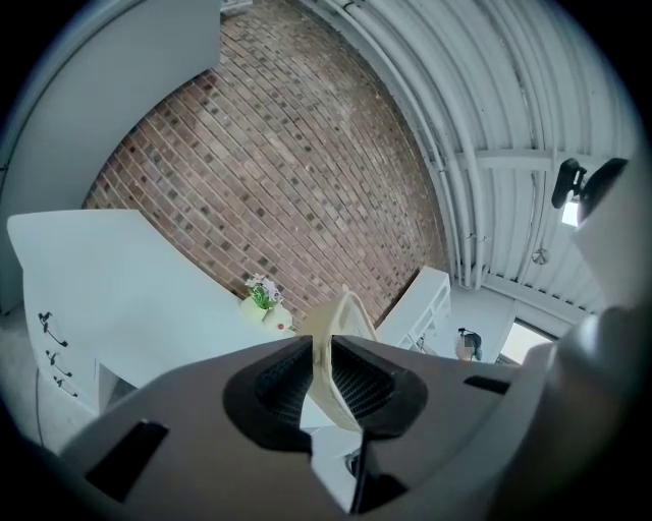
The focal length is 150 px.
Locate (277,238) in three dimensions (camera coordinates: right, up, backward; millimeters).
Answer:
(-234, 106, -733)

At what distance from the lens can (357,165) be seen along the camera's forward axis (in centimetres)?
81.5

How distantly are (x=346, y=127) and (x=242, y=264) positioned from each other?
0.947 m

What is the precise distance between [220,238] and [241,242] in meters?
0.100

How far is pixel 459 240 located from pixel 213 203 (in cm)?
220.9

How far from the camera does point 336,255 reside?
91.1 cm

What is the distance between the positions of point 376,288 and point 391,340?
0.427 m

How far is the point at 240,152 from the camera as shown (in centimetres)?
55.1

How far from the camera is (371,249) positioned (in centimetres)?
102.3

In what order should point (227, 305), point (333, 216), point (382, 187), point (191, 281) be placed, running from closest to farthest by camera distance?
point (191, 281), point (227, 305), point (333, 216), point (382, 187)

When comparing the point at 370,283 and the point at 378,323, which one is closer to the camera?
the point at 370,283

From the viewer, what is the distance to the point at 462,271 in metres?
1.664

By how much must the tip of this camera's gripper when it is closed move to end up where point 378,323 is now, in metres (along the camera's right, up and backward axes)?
(0.472, -0.515, -1.173)

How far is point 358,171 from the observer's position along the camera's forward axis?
82.8 cm

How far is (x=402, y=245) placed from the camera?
1.172m

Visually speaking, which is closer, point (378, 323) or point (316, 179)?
point (316, 179)

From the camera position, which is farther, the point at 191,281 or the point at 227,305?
the point at 227,305

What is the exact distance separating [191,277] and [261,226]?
37.4 centimetres

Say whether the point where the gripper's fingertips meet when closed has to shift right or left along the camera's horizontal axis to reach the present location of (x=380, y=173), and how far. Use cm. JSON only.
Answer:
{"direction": "right", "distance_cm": 35.7}

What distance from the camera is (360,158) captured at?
0.811m

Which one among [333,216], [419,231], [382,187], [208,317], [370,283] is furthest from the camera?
[419,231]

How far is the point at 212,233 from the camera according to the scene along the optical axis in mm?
591

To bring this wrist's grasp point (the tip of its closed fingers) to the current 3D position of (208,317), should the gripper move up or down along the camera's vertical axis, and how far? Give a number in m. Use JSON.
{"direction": "down", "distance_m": 0.137}

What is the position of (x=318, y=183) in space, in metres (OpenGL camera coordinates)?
(-0.035, 0.399, -0.749)

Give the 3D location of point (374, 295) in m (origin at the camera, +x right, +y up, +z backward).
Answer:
(0.389, -0.281, -1.162)

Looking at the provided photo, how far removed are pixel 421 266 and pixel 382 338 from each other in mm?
809

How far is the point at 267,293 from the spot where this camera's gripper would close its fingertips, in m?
0.613
